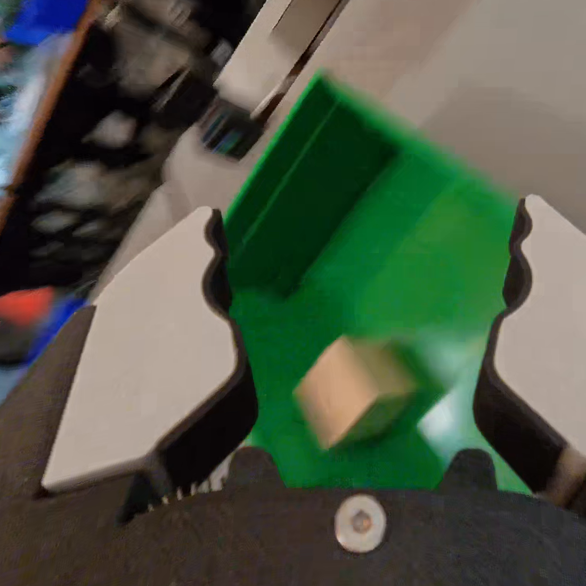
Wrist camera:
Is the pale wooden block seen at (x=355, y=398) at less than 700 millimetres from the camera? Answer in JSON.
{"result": true}
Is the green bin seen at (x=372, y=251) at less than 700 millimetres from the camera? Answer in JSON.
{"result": true}
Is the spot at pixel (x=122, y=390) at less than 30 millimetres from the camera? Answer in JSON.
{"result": false}
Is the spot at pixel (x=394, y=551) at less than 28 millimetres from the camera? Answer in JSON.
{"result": false}
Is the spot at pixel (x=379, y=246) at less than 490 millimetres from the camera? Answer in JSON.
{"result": true}
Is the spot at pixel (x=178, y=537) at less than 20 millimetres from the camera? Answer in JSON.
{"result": false}
